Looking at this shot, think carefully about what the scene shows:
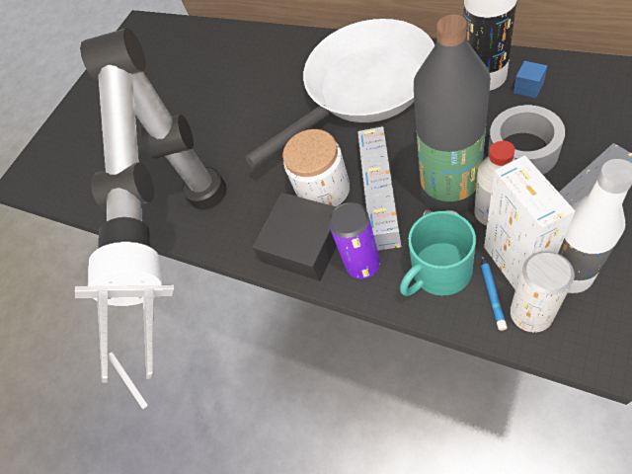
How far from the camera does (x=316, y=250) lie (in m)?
0.727

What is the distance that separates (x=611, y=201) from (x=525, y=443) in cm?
99.7

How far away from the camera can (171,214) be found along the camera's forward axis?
2.919 ft

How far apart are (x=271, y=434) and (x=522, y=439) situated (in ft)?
2.233

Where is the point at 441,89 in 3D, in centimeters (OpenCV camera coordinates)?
(14.1, -16.5, 56.1)

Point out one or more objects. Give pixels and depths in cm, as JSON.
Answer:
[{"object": "bottle", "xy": [450, 118], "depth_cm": 58.3}, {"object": "block", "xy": [529, 79], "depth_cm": 81.3}, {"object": "pan", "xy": [358, 76], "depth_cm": 94.8}]

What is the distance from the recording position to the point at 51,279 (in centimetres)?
190.3

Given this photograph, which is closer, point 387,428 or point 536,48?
point 536,48

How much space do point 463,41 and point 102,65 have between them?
432mm

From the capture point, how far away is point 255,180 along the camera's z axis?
0.886 m

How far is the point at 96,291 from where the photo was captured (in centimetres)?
55.7

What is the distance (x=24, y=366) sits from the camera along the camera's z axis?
174.1 centimetres

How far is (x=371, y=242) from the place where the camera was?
2.215 ft

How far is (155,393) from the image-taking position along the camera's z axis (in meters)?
1.585

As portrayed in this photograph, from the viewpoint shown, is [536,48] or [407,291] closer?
[407,291]

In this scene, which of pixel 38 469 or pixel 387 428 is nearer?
pixel 387 428

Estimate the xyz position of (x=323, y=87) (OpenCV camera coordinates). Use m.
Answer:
(0.014, -0.284, 0.955)

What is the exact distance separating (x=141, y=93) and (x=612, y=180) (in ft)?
1.871
